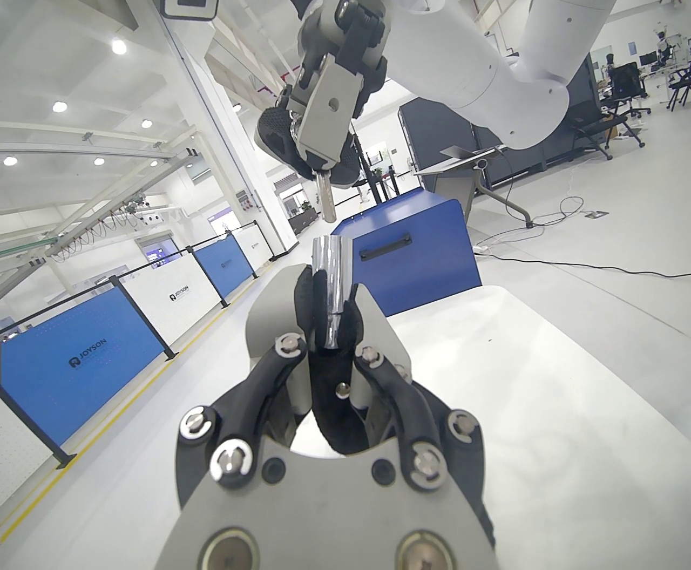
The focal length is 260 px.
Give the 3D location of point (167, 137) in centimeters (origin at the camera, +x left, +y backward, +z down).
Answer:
(355.4, -542.6, -332.0)

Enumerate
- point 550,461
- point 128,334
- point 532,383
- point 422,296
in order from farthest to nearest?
point 128,334, point 422,296, point 532,383, point 550,461

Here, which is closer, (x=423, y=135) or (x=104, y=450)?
(x=104, y=450)

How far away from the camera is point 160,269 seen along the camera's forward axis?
355.5 cm

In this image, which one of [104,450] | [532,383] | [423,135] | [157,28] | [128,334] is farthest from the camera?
[157,28]

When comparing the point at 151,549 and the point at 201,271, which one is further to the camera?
the point at 201,271

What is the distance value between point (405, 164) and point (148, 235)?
5.815 metres

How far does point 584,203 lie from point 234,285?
498.1 centimetres

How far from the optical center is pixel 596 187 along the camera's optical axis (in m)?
2.264

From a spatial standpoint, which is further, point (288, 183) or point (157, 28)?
point (288, 183)

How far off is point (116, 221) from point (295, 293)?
22.344 feet

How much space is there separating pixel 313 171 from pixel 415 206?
28.44 inches

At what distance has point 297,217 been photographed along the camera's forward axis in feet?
25.831

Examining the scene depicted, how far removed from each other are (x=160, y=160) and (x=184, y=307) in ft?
12.867

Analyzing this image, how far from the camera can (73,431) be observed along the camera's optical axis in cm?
207.2

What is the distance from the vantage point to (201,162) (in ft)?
19.246

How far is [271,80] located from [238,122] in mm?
1338

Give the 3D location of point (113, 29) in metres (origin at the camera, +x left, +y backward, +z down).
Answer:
(3.118, -3.224, -3.739)

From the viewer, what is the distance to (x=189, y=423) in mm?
68

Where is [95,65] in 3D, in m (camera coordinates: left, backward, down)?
(3.552, -3.458, -3.397)

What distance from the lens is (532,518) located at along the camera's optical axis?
0.722 feet

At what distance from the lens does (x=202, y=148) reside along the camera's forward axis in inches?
204.12

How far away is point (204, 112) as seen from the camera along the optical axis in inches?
187.57
